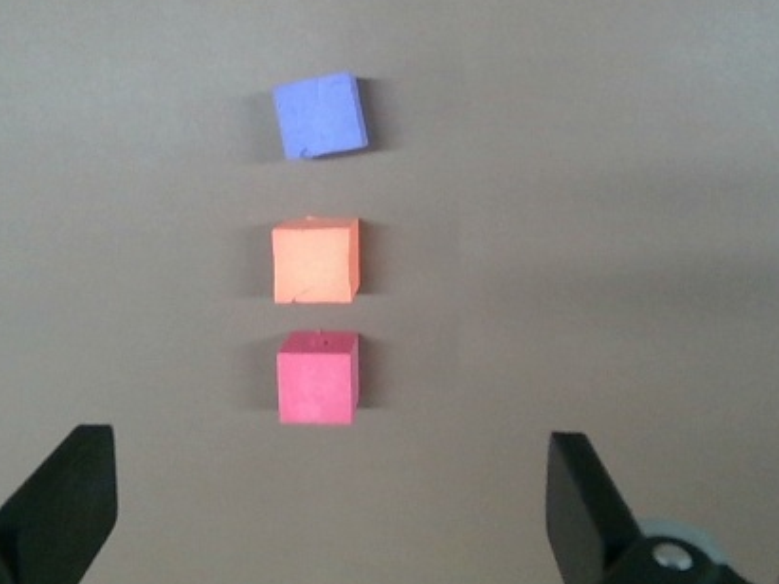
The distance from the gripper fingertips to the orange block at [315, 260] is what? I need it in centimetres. 42.2 cm
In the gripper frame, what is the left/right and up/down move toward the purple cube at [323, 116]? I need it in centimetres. 3.4 cm to the left, 8.8 cm up
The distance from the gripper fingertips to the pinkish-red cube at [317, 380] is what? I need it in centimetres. 44.2 cm
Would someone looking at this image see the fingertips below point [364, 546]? no
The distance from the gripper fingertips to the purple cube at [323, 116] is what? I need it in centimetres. 42.8 cm
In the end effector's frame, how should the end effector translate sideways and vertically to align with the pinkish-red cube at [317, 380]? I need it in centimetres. 4.1 cm to the left, 12.5 cm down
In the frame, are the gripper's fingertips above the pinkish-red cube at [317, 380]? no
